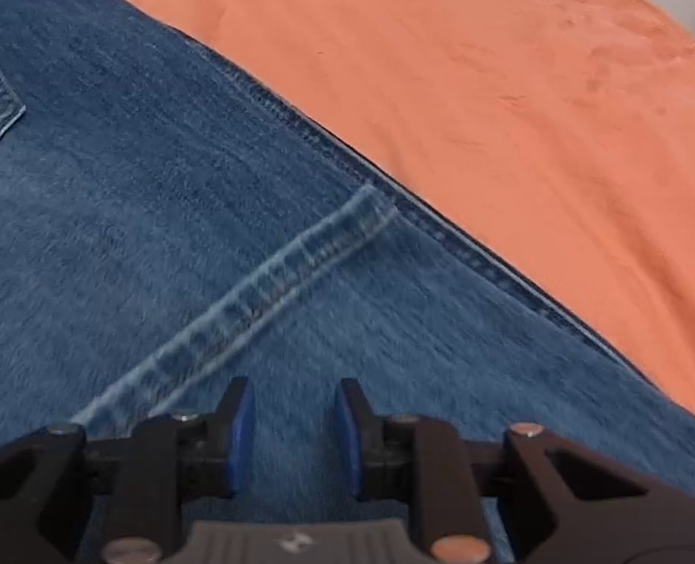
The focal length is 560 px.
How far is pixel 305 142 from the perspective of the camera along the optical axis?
0.825 feet

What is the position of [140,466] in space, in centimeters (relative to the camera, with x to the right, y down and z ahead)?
(-3.0, 2.7, 7.5)

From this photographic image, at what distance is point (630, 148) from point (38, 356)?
0.364 m

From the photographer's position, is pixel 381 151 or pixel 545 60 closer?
pixel 381 151

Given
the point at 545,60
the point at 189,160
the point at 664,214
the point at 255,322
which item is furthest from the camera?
the point at 545,60

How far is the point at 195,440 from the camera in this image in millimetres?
91

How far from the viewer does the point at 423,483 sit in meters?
0.074

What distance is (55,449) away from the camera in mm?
76

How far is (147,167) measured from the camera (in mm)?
219

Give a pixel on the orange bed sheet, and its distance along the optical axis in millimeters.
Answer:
[453, 2], 398 millimeters

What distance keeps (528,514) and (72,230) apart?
0.598ft

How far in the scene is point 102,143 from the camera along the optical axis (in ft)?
0.720

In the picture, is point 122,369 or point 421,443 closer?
point 421,443

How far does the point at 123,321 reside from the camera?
17.6 cm

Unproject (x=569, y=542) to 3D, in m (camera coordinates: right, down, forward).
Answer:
(0.027, 0.031, 0.058)

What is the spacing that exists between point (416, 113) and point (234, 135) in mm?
105

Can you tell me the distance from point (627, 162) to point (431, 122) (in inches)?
5.68

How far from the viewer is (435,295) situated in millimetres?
223
